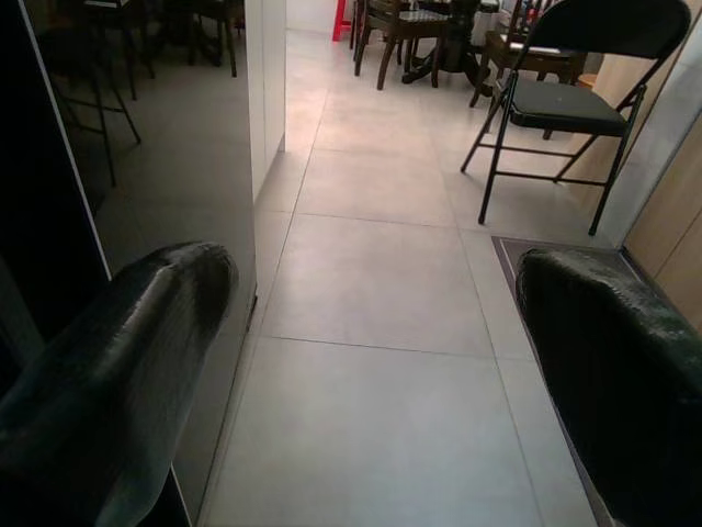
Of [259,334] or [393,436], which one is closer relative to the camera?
[393,436]

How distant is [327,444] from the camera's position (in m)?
0.854

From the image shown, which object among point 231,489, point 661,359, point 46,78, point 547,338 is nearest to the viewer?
point 661,359

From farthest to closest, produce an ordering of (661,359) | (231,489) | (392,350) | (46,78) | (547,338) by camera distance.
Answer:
1. (392,350)
2. (231,489)
3. (46,78)
4. (547,338)
5. (661,359)

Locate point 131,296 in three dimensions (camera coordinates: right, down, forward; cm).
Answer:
(-3.3, 0.6, 6.8)

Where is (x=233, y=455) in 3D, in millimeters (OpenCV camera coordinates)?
(-211, 366, 825)

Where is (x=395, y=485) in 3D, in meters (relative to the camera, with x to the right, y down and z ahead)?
(0.092, 0.414, 0.803)

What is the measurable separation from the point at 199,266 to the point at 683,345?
3.08 inches

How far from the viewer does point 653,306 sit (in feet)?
0.220

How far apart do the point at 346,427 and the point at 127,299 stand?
882 millimetres

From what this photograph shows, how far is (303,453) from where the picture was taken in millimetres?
835

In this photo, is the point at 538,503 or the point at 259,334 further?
the point at 259,334

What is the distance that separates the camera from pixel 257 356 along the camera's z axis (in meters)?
0.999

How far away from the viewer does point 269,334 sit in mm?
1062

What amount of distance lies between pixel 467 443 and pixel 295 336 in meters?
0.449

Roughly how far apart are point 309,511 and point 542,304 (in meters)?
0.804

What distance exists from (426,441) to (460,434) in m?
0.076

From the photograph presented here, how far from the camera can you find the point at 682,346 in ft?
0.197

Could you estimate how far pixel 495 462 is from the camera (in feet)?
2.791

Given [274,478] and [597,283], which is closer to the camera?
[597,283]

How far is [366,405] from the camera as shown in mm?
924

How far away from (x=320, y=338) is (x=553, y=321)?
3.278 feet

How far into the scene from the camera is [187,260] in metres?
0.079
